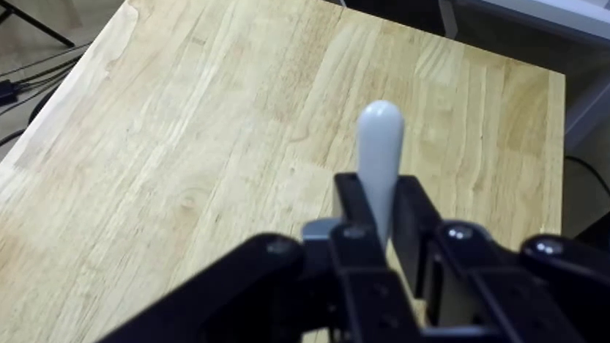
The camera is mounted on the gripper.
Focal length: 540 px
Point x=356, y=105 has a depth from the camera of 0.576 meters.
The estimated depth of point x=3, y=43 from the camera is 1.390 meters.
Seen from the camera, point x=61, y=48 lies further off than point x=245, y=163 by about 0.898 meters.
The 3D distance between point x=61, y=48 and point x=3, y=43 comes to 0.148 meters.
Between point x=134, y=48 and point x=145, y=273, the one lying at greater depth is point x=134, y=48.
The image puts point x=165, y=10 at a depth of 0.609 meters.
